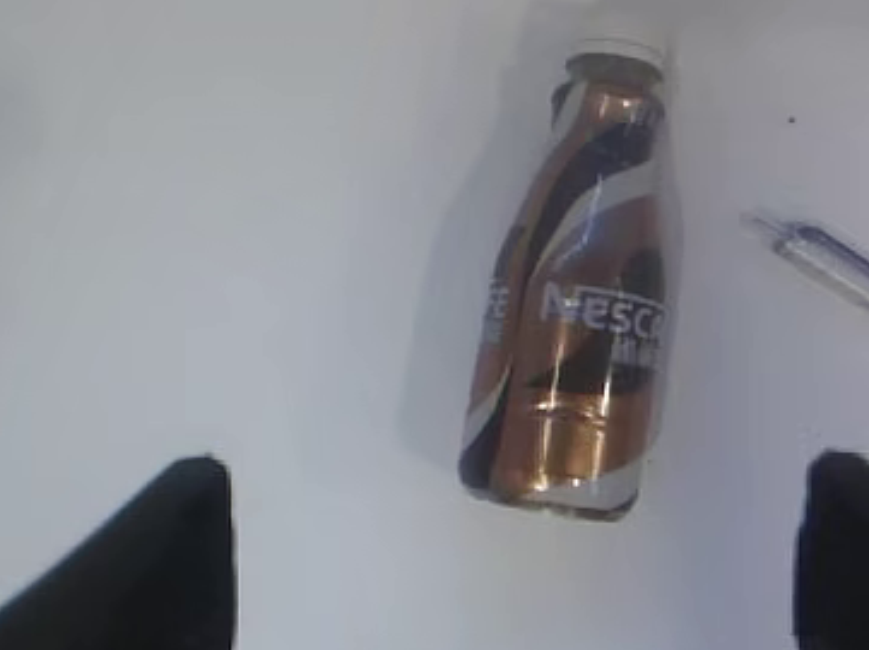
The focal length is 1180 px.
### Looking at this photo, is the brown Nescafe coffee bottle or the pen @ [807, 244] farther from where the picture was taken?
the pen

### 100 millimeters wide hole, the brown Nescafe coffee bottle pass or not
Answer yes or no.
yes

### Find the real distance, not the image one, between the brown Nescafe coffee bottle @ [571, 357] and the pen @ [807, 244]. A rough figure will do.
109 millimeters

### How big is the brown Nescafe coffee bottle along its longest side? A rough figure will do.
153 millimeters

